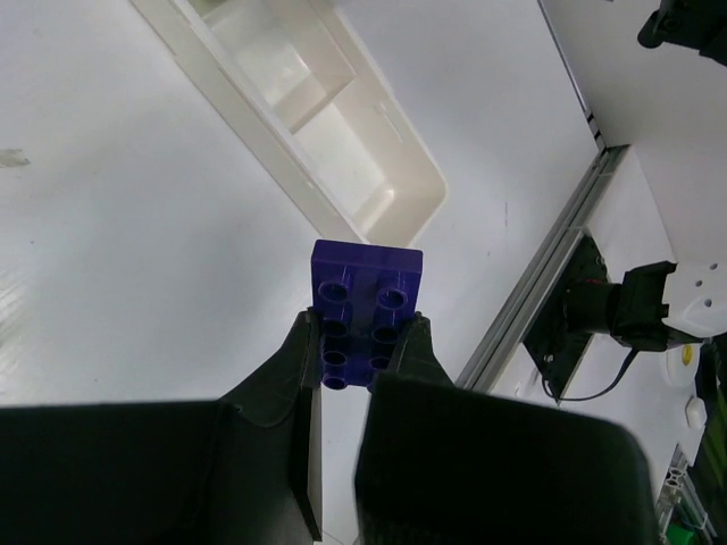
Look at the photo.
Is the point at x=723, y=128 at less than 0.36 metres from the camera? Return JSON.

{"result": false}

Tell me the distance from the viewpoint to the point at x=713, y=249. (in metres) Return JSON.

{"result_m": 0.706}

The point at x=450, y=359 further away than the point at x=551, y=288? Return JSON.

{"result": false}

If I'm looking through this camera, how far away is the point at x=286, y=330 (metres)? Return JSON.

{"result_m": 0.348}

The point at x=222, y=288 nearer to the lens than the point at x=65, y=512? Return JSON.

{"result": false}

Estimate the real-world distance between the point at x=286, y=330 and the point at x=551, y=288. (in metres) Return JSON.

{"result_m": 0.347}

